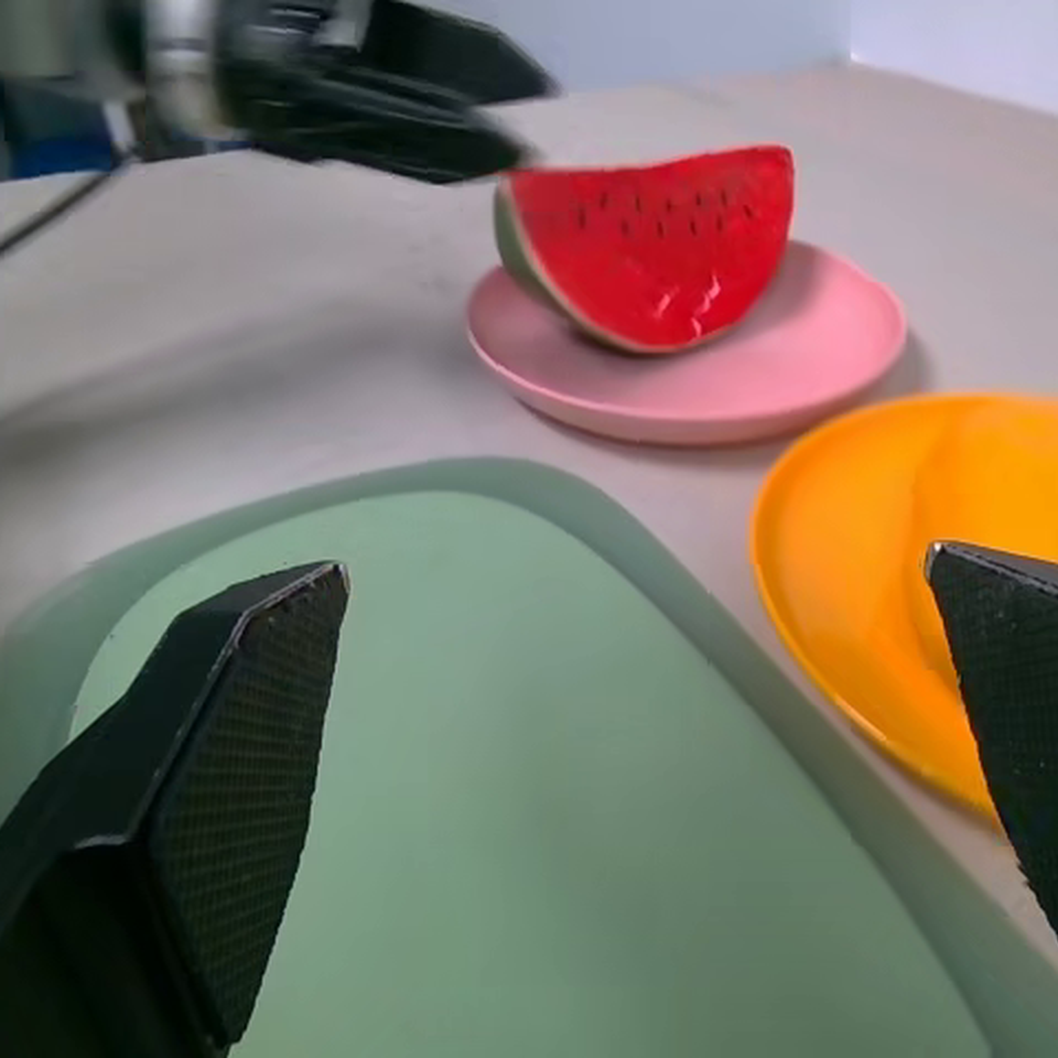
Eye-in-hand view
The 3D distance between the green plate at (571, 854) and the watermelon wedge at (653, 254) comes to 25.8 cm.
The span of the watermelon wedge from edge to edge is 7.6 cm.
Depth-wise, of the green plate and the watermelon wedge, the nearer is the green plate.
